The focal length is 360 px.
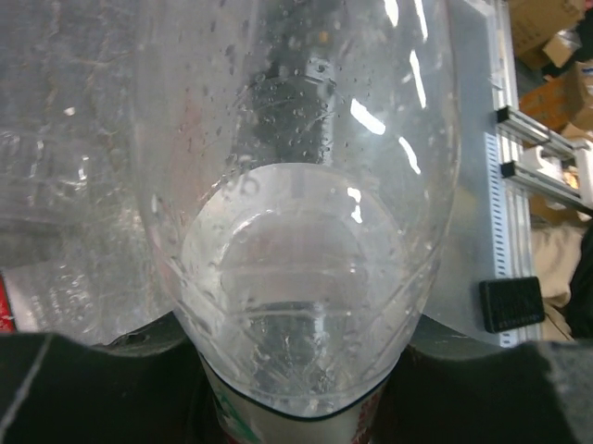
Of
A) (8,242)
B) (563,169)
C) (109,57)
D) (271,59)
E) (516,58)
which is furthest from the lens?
(516,58)

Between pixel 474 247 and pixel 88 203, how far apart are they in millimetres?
542

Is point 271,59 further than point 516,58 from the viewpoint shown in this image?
No

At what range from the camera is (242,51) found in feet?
0.588

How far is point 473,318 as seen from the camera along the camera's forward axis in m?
0.550

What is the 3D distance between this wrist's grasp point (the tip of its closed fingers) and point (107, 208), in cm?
24.2

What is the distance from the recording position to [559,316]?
77.0 cm

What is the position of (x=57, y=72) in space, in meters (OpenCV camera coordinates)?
(-0.216, -0.133, 0.318)

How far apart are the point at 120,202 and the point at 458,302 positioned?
18.45 inches

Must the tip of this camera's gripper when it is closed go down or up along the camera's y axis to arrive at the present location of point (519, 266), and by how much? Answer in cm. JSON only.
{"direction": "down", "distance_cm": 5.9}

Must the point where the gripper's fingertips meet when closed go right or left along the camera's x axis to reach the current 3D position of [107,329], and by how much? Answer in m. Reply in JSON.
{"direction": "left", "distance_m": 0.161}

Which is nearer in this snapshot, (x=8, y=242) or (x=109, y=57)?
(x=8, y=242)

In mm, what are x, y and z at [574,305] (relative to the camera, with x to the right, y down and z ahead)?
(569, 173, 751)

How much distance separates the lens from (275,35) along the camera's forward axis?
0.183 meters

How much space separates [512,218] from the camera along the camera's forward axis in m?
0.658

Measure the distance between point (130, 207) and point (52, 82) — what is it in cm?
12.6

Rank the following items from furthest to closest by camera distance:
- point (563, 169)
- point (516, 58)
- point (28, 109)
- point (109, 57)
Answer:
1. point (516, 58)
2. point (563, 169)
3. point (109, 57)
4. point (28, 109)

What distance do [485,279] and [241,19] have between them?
551 millimetres

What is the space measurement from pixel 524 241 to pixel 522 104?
2097 mm

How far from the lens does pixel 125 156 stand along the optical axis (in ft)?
1.096

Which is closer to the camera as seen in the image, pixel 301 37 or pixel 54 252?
pixel 301 37

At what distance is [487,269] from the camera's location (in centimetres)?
59.2

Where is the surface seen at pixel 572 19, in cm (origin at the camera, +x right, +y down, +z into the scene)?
(168.7, -127.2, 225.0)

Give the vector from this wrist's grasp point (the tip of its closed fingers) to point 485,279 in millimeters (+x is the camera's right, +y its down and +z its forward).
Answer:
(299, 72, 434)

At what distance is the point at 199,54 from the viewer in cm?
18.6

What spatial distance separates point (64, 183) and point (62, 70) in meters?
0.104

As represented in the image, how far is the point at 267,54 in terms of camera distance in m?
0.180
